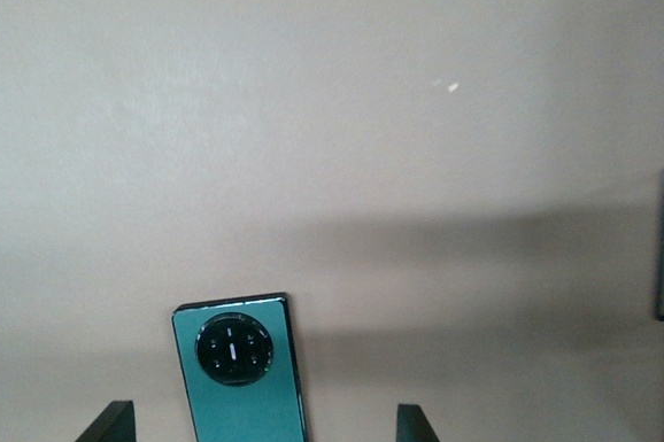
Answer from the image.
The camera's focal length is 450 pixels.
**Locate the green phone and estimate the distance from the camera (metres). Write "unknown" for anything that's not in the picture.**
(x=246, y=418), 0.278 meters

